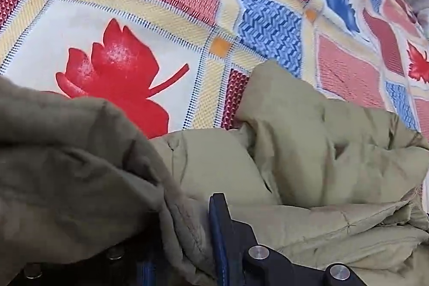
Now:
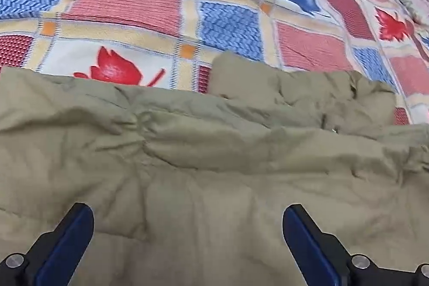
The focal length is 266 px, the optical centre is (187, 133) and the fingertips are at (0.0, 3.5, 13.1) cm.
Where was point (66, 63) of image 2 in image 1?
[62, 31]
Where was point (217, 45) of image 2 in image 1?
[255, 48]
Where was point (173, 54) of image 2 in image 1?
[202, 48]
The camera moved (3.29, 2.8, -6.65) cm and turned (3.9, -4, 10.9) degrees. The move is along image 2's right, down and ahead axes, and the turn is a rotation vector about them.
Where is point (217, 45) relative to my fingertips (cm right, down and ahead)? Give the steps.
Match in image 1: (255, 48)
Lens distortion: small
Corrected for the turn = (255, 48) rotated by (-3.9, 4, -10.9) degrees = (258, 53)
Shift in x = 258 - 217 = 41 px
Pixels from centre = 258 - 187 = 71 px
Depth = (focal length × move right - pixels from centre × move ahead) / shift = (266 × 3.29 - 71 × (-6.65)) / 41 = (875.14 - (-472.15)) / 41 = 1347.29 / 41 = 32.9 cm
Right of the camera ≈ 3.9 cm
Down from the camera ≈ -11.3 cm
From the fingertips = (right, down, depth) - fingertips = (3.9, -11.3, 32.9) - (0.0, 3.5, 13.1) = (3.9, -14.8, 19.8) cm
Between the fingers? no
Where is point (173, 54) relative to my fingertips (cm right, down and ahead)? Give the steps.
Match in image 1: (202, 48)
Lens distortion: small
Corrected for the turn = (202, 48) rotated by (-3.9, 4, -10.9) degrees = (206, 64)
Shift in x = 206 - 173 = 33 px
Pixels from centre = 206 - 187 = 19 px
Depth = (focal length × move right - pixels from centre × move ahead) / shift = (266 × 3.29 - 19 × (-6.65)) / 33 = (875.14 - (-126.35)) / 33 = 1001.49 / 33 = 30.3 cm
Right of the camera ≈ -1.6 cm
Down from the camera ≈ -9.2 cm
From the fingertips = (right, down, depth) - fingertips = (-1.6, -9.2, 30.3) - (0.0, 3.5, 13.1) = (-1.6, -12.7, 17.2) cm
Between the fingers? no
